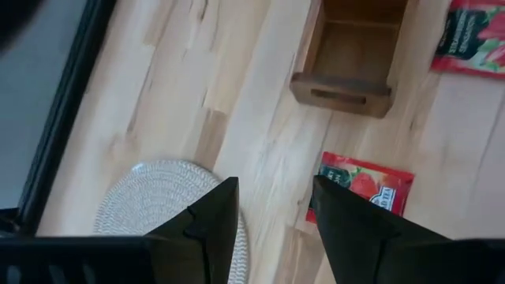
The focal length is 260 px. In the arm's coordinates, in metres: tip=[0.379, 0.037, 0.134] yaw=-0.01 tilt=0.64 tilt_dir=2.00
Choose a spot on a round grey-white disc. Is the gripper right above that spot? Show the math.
Round grey-white disc: at (165, 207)
Going straight down, the gripper lands at: (310, 196)
Offset right in the picture ≈ -0.155 m
Offset up in the picture ≈ -0.011 m
Picture right, in the arm's axes = (cos(yaw), sin(yaw)) = (cos(-0.01), sin(-0.01)) = (1.000, -0.010)
Picture up, in the arm's axes = (-sin(yaw), cos(yaw)) = (0.010, 1.000)
Move = offset right × picture right + offset up × picture up = -0.155 × (1.000, -0.010) + (-0.011) × (0.010, 1.000) = (-0.155, -0.009) m
Goal = tip + move = (0.379, 0.037) + (-0.155, -0.009) = (0.224, 0.028) m
Length of the move = √((-0.155)² + (-0.009)²) = 0.155 m
Lined up (within 0.02 m)? 0.155 ≥ 0.02, so no
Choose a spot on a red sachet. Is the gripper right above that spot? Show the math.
Red sachet: at (364, 184)
Going straight down, the gripper lands at: (310, 196)
Offset right in the picture ≈ 0.048 m
Offset up in the picture ≈ 0.009 m
Picture right, in the arm's axes = (cos(yaw), sin(yaw)) = (cos(-0.01), sin(-0.01)) = (1.000, -0.010)
Picture up, in the arm's axes = (-sin(yaw), cos(yaw)) = (0.010, 1.000)
Move = offset right × picture right + offset up × picture up = 0.048 × (1.000, -0.010) + 0.009 × (0.010, 1.000) = (0.048, 0.009) m
Goal = tip + move = (0.379, 0.037) + (0.048, 0.009) = (0.427, 0.046) m
Length of the move = √(0.048² + 0.009²) = 0.049 m
Lined up (within 0.02 m)? 0.049 ≥ 0.02, so no
